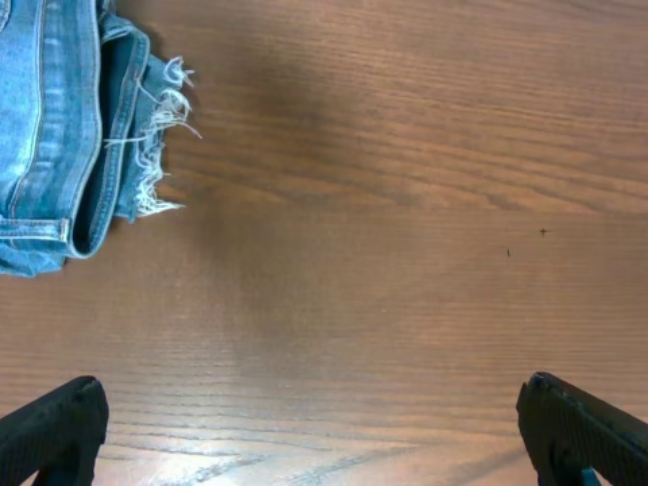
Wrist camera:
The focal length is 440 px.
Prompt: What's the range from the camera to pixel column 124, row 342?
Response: Roughly 297 mm from the viewpoint.

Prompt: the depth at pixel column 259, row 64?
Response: I'd say 351 mm.

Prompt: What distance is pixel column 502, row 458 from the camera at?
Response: Pixel column 502, row 458 sits about 330 mm away.

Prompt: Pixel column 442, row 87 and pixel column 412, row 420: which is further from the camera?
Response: The more distant is pixel column 442, row 87.

